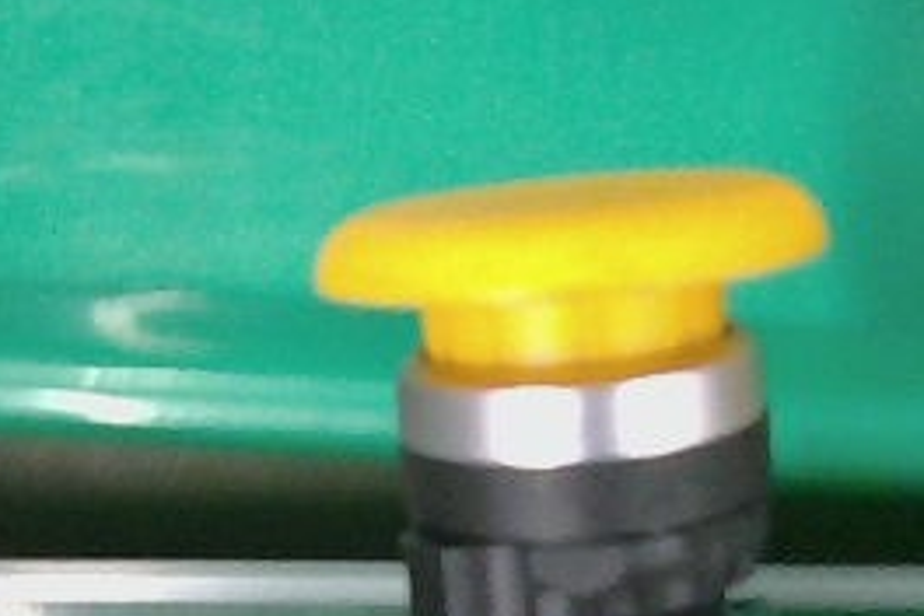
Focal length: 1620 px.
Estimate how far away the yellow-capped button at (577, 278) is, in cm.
13.4
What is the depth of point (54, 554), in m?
0.243
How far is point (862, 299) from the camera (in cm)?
22.8
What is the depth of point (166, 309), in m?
0.232
